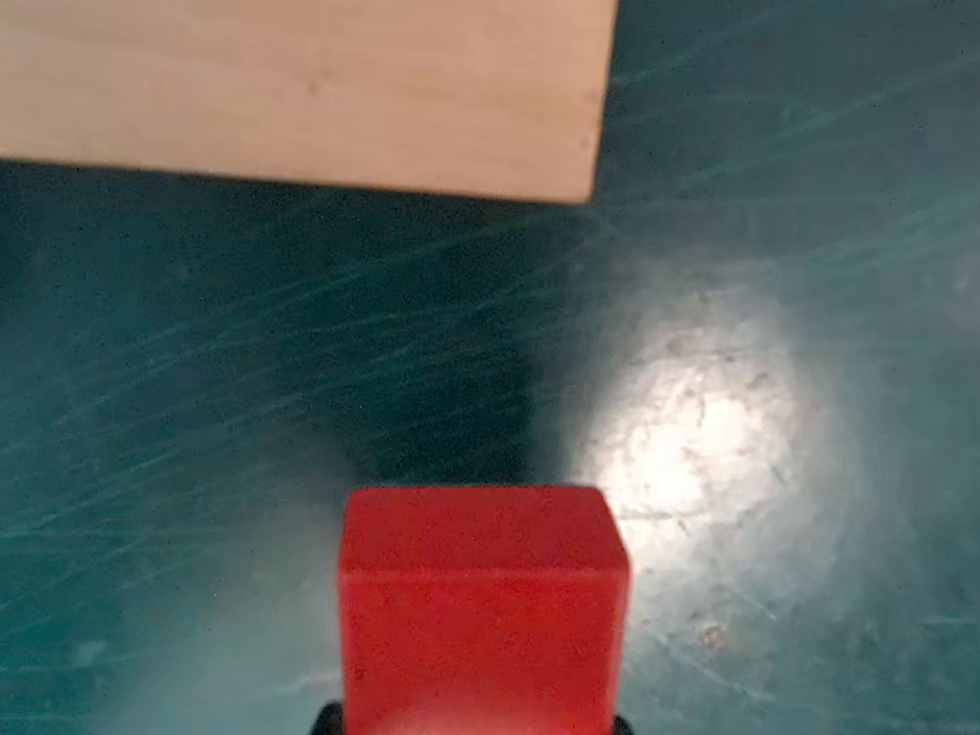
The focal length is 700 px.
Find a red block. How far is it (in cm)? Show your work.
Pixel: (480, 577)
Edge pixels: (345, 730), (609, 728)
Apparent size = sqrt((609 - 345)**2 + (730 - 728)**2) = 264 px
Actual size ~ 2.9 cm
Distance from the camera = focal length * actual size / apparent size = 700 * 2.9 / 264 = 7.7 cm
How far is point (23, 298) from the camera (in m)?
0.09
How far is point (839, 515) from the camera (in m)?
0.10
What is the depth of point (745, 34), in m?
0.08
